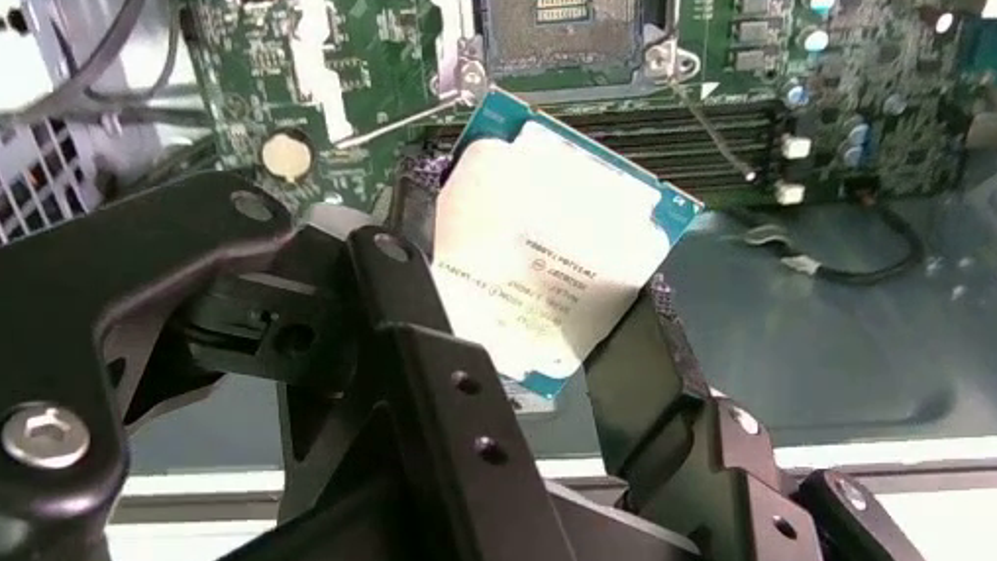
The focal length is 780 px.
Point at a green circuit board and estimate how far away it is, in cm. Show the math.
Pixel: (787, 16)
Endpoints: (187, 25), (968, 25)
Span in pixels = 968 - 187 = 781 px
True span ≈ 29.0 cm
Depth = focal length * true span / span in pixels = 780 * 29.0 / 781 = 29.0 cm
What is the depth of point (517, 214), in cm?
14.5
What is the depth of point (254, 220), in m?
0.104
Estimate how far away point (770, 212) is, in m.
0.326
